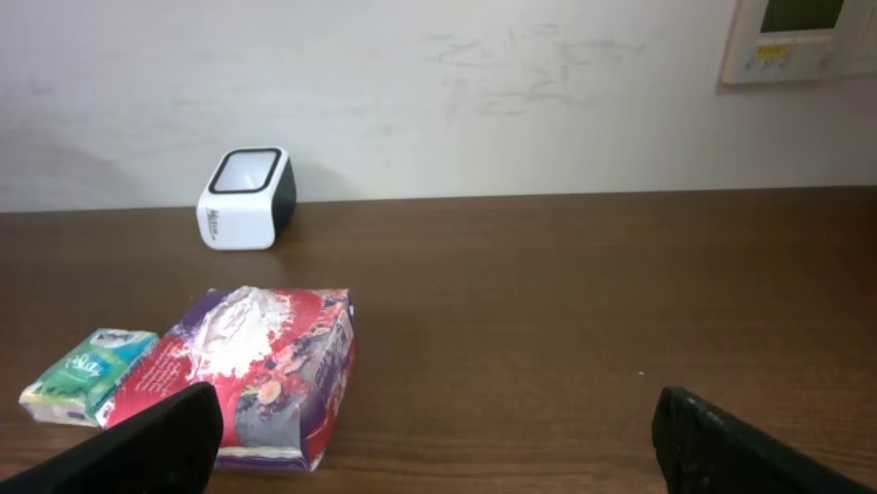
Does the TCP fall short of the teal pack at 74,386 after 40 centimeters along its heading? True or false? false
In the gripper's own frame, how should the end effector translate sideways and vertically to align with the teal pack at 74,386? left 24.9 centimeters; down 14.3 centimeters
